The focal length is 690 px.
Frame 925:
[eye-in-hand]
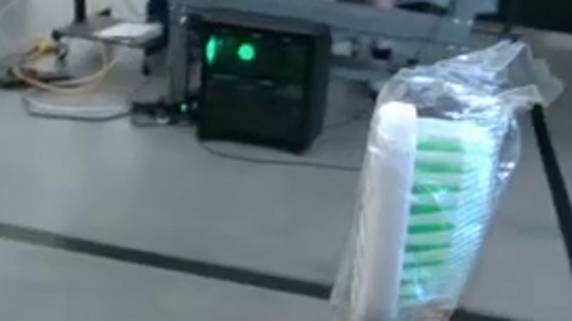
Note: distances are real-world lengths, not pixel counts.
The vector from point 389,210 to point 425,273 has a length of 1 cm.
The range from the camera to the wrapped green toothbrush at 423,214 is 9 cm.
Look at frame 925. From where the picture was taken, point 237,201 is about 248 cm away.
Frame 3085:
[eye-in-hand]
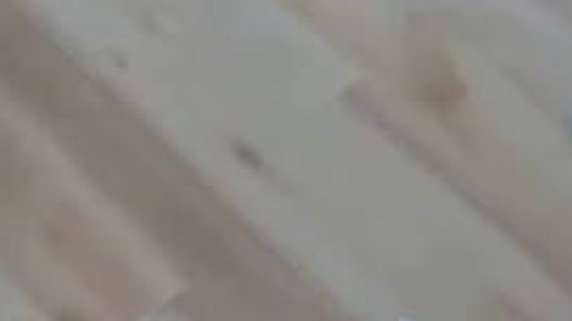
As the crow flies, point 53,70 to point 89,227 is 8 cm.
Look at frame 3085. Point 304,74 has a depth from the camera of 32 cm.
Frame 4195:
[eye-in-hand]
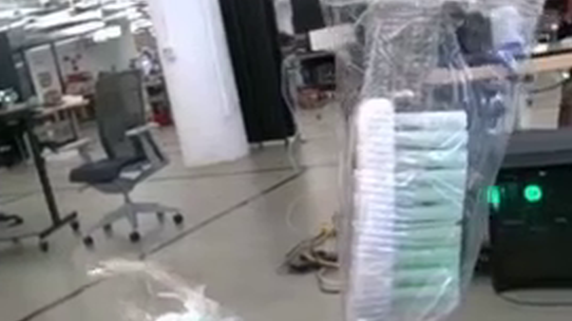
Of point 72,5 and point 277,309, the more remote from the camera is point 72,5.
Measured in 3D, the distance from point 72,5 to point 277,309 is 410 cm.
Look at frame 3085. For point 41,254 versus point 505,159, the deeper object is point 505,159.
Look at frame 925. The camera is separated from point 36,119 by 299 cm.
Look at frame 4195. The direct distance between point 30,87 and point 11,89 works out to 18 cm.
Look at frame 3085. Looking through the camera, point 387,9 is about 35 cm away.
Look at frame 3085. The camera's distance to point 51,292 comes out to 24 cm.
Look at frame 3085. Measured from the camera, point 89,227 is 26 cm away.
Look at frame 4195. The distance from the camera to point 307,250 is 356 cm.
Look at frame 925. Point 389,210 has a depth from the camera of 9 cm.
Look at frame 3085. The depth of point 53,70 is 31 cm.
